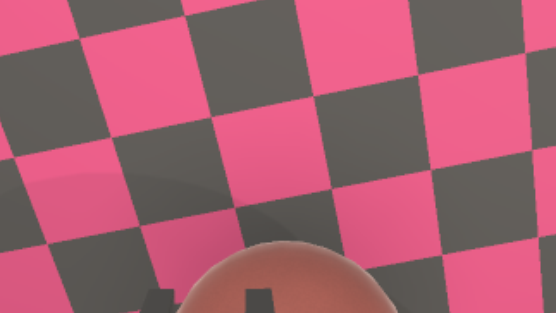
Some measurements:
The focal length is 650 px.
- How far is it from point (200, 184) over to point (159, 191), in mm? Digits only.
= 13
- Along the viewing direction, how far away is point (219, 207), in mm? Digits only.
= 199
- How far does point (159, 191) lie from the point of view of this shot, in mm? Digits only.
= 197
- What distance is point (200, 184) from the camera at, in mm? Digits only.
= 196
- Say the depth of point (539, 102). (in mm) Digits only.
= 188
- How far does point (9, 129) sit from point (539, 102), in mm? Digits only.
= 153
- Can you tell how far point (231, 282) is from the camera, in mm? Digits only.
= 164
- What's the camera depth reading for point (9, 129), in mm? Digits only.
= 188
